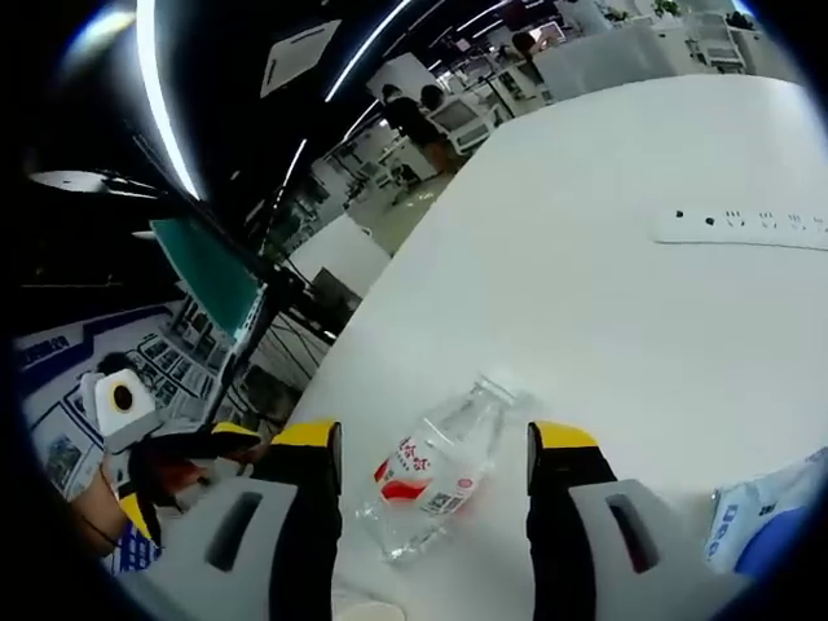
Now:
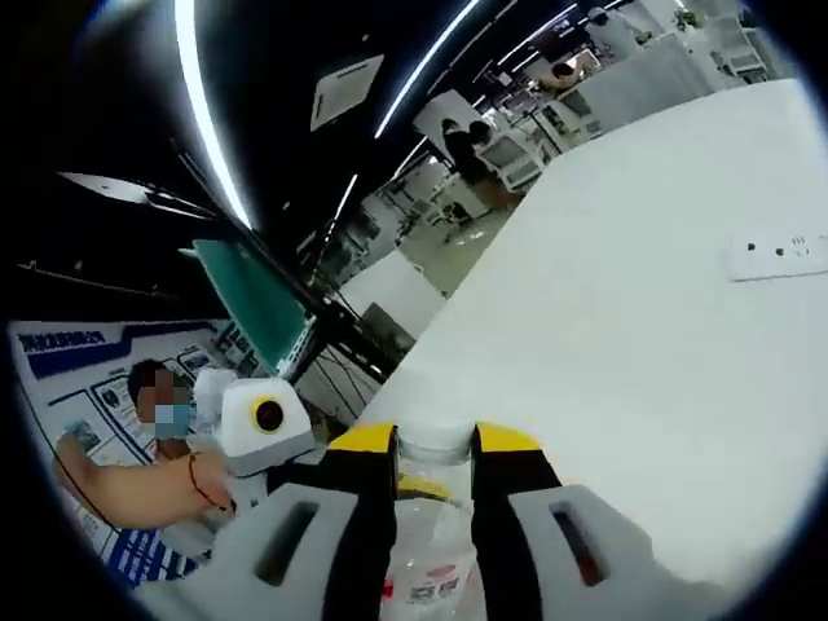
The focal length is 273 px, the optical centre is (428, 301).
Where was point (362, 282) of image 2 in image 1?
[312, 248]
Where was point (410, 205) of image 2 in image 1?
[359, 167]
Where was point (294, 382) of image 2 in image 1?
[251, 349]
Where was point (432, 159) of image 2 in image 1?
[383, 121]
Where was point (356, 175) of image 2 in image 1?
[305, 139]
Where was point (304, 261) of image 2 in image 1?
[253, 231]
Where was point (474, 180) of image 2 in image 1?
[423, 143]
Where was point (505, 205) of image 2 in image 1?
[454, 167]
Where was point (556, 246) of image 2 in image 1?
[491, 210]
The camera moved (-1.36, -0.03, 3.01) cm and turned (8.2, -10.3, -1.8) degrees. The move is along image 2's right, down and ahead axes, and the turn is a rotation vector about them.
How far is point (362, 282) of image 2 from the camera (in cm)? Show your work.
In image 1: (312, 248)
Lens distortion: too large to triangulate
Depth by eye ≈ 192.3 cm
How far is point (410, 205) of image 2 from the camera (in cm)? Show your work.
In image 1: (359, 167)
Lens distortion: too large to triangulate
Depth by eye ≈ 487.2 cm
